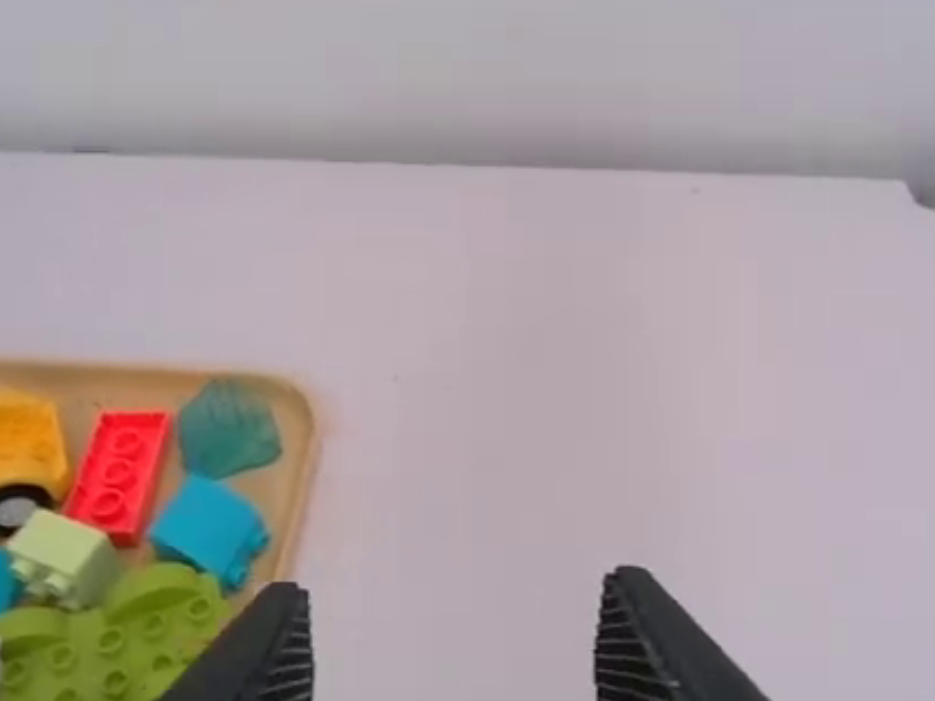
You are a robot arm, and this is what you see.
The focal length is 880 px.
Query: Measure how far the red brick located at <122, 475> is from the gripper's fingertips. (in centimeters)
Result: 31.4 centimeters
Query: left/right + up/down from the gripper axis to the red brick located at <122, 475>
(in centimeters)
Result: left: 14.1 centimeters, then down: 15.7 centimeters
